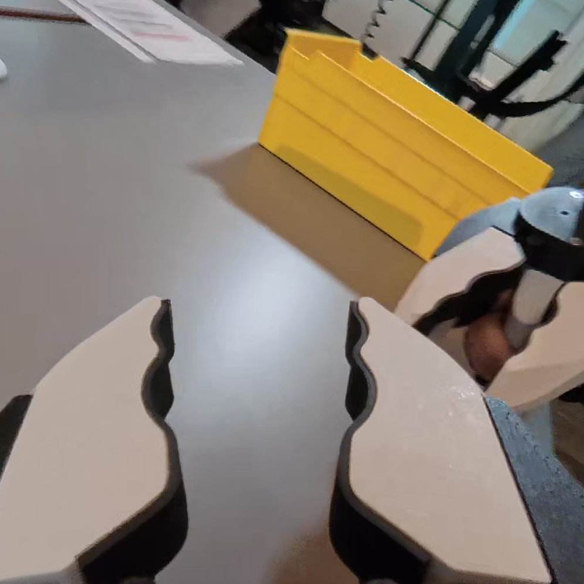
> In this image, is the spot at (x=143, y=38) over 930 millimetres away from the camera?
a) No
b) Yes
a) No
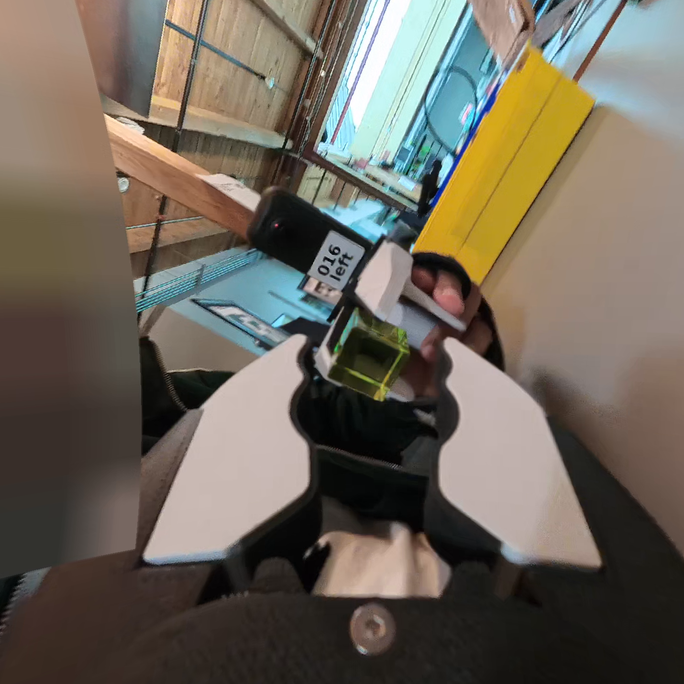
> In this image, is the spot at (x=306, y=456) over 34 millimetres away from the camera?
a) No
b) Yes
b) Yes
